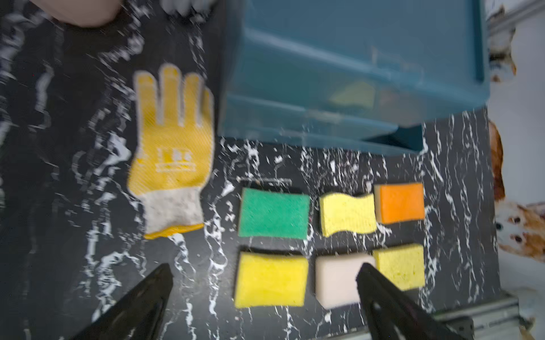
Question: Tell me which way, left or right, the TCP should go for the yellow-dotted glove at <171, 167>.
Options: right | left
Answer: left

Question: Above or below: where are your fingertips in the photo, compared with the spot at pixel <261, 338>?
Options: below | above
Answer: above

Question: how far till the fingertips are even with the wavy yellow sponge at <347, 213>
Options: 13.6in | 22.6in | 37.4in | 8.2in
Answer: 8.2in

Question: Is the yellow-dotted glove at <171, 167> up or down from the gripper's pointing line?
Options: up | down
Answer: down

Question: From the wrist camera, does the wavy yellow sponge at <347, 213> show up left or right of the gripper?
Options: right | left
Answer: right

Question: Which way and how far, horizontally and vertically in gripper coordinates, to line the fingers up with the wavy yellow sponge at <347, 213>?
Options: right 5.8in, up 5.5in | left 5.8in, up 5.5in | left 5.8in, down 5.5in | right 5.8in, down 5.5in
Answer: right 5.8in, down 5.5in

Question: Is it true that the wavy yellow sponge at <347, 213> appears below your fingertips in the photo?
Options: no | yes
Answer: no

